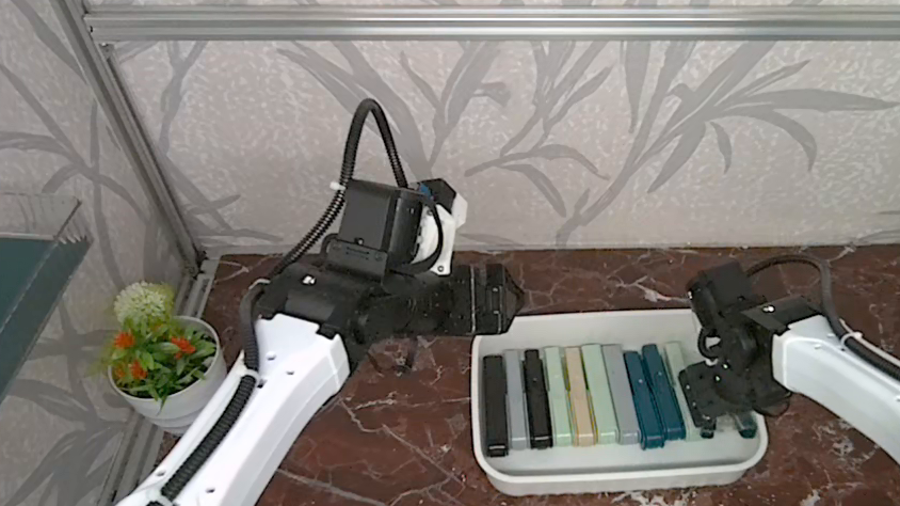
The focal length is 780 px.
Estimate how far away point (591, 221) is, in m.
1.237
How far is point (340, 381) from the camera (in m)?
0.567
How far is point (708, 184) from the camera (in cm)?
118.4
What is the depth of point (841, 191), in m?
1.199
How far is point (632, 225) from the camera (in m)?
1.246
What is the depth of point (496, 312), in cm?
72.6
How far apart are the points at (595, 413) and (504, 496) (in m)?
0.156
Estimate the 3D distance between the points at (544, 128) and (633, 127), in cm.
12.6
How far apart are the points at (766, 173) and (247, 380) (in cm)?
88.9
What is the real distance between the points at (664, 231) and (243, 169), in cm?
64.8
